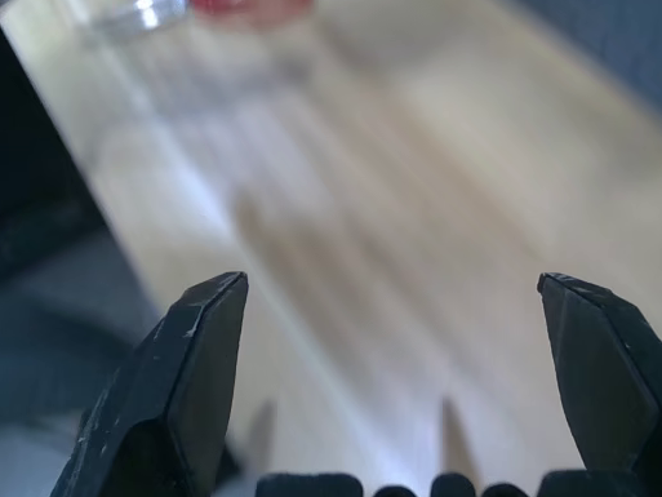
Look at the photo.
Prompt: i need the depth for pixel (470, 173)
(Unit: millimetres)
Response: around 281 millimetres

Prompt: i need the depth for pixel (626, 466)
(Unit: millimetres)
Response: around 82 millimetres

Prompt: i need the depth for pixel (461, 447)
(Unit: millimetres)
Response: around 212 millimetres

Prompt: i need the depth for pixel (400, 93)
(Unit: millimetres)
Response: around 316 millimetres

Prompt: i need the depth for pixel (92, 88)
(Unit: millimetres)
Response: around 332 millimetres

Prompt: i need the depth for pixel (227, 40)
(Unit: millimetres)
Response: around 350 millimetres

